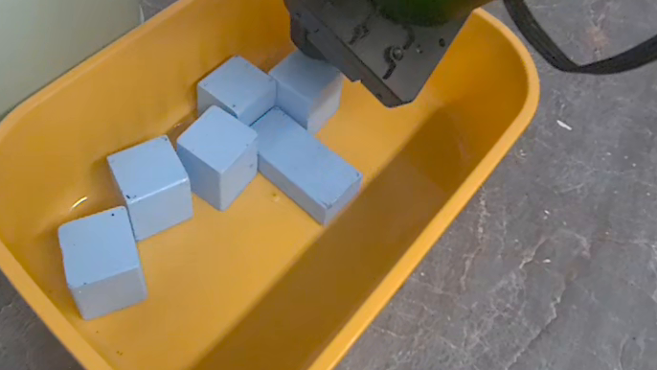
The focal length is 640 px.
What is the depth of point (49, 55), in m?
0.314
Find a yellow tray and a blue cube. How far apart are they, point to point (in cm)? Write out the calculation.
Yellow tray: pixel (267, 290), depth ≈ 29.7 cm
Blue cube: pixel (101, 263), depth ≈ 26.7 cm
Gap across the image ≈ 7.0 cm
Depth gap = 29.7 - 26.7 = 3.0 cm
Straight-line distance = √(gap across the image² + depth gap²) = √(7.0² + 3.0²) = 7.6 cm
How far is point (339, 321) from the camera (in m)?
0.290
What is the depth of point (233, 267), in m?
0.303
